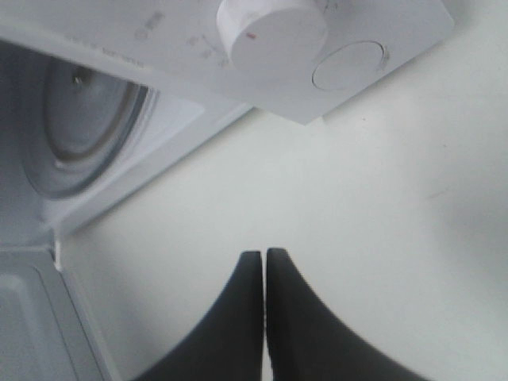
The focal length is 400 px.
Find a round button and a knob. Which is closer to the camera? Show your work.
Round button: at (349, 67), depth ≈ 19.0 cm
Knob: at (274, 27), depth ≈ 13.3 cm
Depths: 13.3 < 19.0
Closer to the camera: knob
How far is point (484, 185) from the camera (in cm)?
18.9
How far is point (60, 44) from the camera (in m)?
0.140
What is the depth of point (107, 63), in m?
0.154
